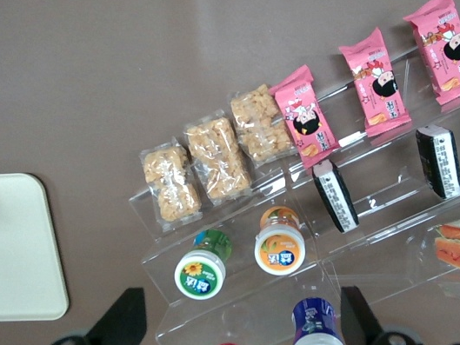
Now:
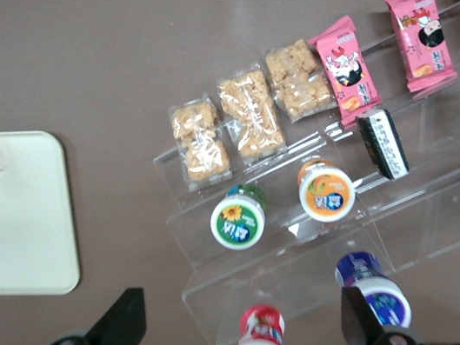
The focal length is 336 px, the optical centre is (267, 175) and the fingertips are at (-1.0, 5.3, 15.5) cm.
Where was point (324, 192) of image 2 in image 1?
[276, 250]
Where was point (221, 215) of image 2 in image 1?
[183, 270]
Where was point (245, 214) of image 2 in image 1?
[205, 269]
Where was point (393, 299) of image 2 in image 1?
out of view
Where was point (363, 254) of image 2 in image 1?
[316, 300]
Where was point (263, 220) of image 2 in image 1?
[222, 273]
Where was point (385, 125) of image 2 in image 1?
[334, 184]
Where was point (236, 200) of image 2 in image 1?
[197, 257]
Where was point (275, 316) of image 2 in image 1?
out of view
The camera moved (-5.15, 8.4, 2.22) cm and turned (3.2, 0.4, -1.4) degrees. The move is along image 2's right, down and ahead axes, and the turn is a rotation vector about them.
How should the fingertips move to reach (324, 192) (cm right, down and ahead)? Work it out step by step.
In image 1: (276, 250)
Lens distortion: small
Without the rotation = (276, 250) rotated by (-3.2, -0.4, 1.4) degrees = (272, 270)
Shift in y = 270 - 192 = 78 px
Pixels from centre = 270 - 175 = 95 px
Depth = (focal length * move down - pixels from centre * move ahead) / shift = (336 * 8.4 - 95 * 2.22) / 78 = (2822.4 - 210.9) / 78 = 2611.5 / 78 = 33.5 cm
Right of the camera = (x - centre x) * depth / focal length = (324 - 267) * 33.5 / 336 = 5.7 cm
Down from the camera = (y - centre y) * depth / focal length = (192 - 175) * 33.5 / 336 = 1.7 cm
Offset = (right, down, depth) - fingertips = (5.7, 1.7, 33.5) - (-1.0, 5.3, 15.5) = (6.7, -3.6, 18.0) cm
Between the fingers? no
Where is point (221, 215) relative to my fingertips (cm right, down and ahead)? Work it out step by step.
In image 1: (183, 270)
Lens distortion: small
Without the rotation = (183, 270) rotated by (-3.2, -0.4, 1.4) degrees = (176, 289)
Shift in y = 289 - 215 = 74 px
Pixels from centre = 289 - 175 = 114 px
Depth = (focal length * move down - pixels from centre * move ahead) / shift = (336 * 8.4 - 114 * 2.22) / 74 = (2822.4 - 253.08) / 74 = 2569.32 / 74 = 34.7 cm
Right of the camera = (x - centre x) * depth / focal length = (221 - 267) * 34.7 / 336 = -4.8 cm
Down from the camera = (y - centre y) * depth / focal length = (215 - 175) * 34.7 / 336 = 4.1 cm
Offset = (right, down, depth) - fingertips = (-4.8, 4.1, 34.7) - (-1.0, 5.3, 15.5) = (-3.8, -1.2, 19.2) cm
Between the fingers? no
